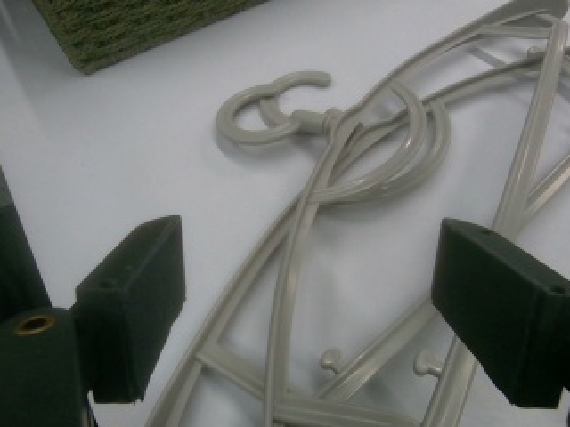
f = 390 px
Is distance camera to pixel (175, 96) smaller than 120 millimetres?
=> no
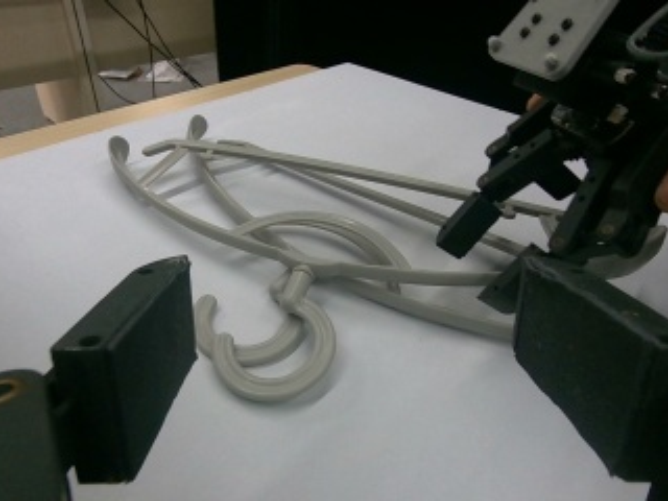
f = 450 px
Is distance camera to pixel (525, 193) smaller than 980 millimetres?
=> yes
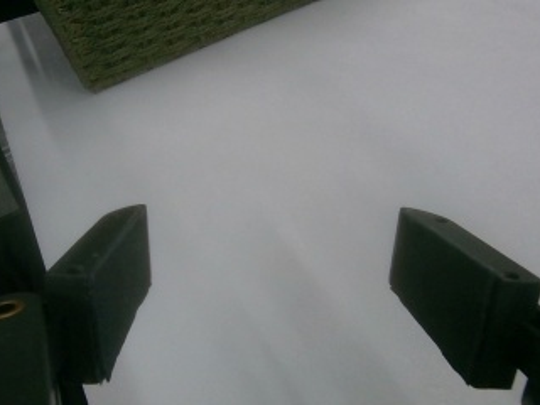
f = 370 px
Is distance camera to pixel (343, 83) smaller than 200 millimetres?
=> no
